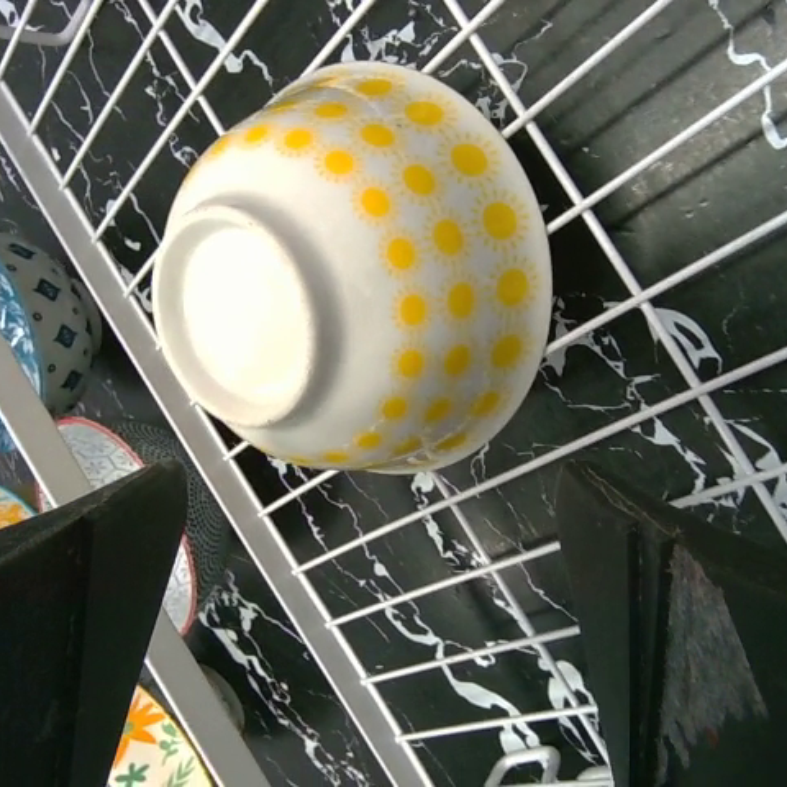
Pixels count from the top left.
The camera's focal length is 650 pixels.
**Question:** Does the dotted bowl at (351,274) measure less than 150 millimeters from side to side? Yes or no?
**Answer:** Yes

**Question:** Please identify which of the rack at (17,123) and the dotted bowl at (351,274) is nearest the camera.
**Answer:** the dotted bowl

